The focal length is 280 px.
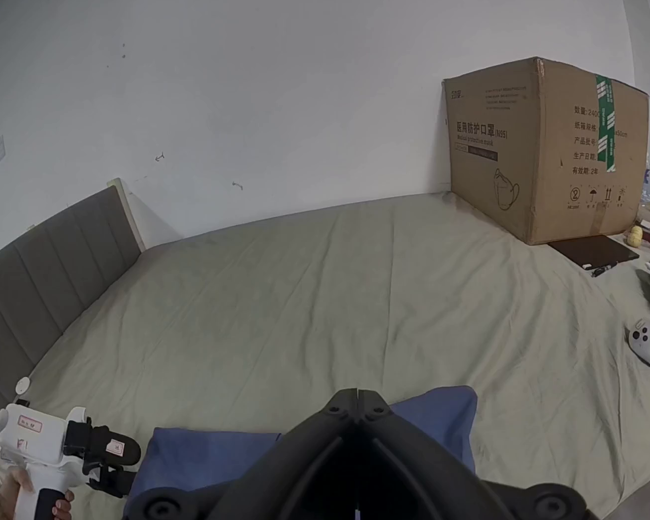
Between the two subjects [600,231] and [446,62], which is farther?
[446,62]

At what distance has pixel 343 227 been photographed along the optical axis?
0.935 meters

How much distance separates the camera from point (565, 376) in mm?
284

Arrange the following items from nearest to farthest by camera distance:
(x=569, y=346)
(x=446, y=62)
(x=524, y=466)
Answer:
(x=524, y=466), (x=569, y=346), (x=446, y=62)

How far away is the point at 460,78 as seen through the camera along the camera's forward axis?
827 mm

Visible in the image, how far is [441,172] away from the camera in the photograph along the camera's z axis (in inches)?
45.23

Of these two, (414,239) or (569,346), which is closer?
(569,346)

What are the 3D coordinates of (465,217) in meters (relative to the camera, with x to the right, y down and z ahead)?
(0.462, -0.146, 0.856)

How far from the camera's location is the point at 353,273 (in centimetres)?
65.6

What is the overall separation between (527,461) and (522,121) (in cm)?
74.3

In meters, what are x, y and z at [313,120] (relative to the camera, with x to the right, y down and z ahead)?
(-0.054, -0.562, 1.059)

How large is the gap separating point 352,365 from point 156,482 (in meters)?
0.327

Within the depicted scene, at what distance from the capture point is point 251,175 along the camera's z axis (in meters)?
1.157

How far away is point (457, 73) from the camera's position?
3.092 ft

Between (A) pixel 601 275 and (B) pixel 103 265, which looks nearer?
(A) pixel 601 275

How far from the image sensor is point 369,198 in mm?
1209

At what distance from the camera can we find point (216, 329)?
0.554 m

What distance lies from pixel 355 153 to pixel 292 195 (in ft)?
1.042

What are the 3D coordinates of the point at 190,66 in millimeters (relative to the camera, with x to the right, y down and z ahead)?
(-578, -805, 931)

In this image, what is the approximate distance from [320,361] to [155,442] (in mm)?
289

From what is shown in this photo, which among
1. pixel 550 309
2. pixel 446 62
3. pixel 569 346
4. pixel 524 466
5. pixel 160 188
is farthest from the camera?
pixel 160 188

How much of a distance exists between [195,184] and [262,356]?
0.986m

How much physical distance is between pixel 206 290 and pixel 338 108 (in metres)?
0.839
